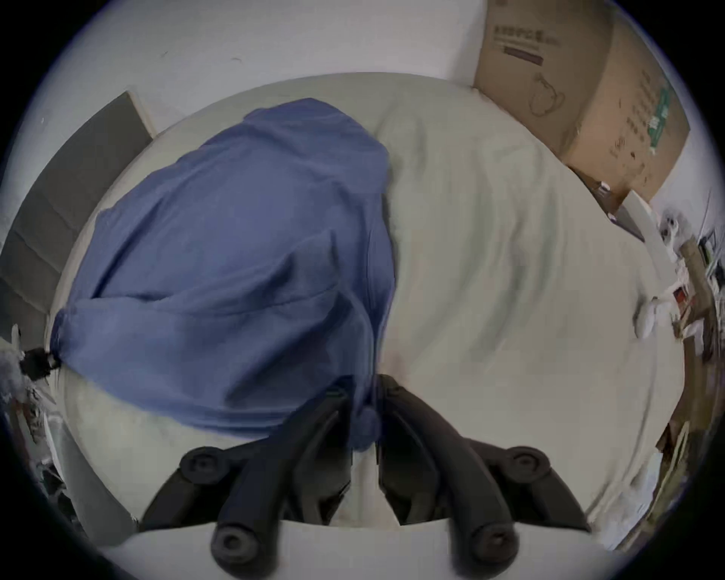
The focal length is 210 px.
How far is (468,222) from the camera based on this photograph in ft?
0.53

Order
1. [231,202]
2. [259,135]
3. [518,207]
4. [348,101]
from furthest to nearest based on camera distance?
[348,101] → [259,135] → [231,202] → [518,207]

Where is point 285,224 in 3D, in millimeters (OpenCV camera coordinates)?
(-73, -62, 190)

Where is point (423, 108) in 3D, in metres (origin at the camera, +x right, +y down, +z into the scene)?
(0.111, -0.330, 0.287)

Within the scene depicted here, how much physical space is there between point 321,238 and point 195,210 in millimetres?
179

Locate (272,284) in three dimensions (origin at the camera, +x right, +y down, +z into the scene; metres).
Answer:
(-0.079, -0.005, 0.176)

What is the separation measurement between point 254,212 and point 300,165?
0.238 feet

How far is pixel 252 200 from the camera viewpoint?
19.7 centimetres

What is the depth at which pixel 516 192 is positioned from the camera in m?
0.19

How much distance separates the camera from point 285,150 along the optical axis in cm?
21.4

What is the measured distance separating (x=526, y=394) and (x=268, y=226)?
25.4 centimetres

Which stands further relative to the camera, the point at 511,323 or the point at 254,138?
the point at 254,138

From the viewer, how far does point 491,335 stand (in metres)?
0.12

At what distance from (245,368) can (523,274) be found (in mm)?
240

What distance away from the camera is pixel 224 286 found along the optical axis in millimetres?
173

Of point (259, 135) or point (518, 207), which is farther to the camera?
point (259, 135)

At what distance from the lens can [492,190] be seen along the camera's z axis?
0.18m

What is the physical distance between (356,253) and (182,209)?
242 millimetres

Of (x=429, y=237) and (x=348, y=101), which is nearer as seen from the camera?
(x=429, y=237)

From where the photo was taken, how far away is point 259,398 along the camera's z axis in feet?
0.49

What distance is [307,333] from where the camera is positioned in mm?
163

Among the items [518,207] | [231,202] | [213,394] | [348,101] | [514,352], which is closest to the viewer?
[514,352]

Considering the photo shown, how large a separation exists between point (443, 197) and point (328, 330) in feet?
0.49
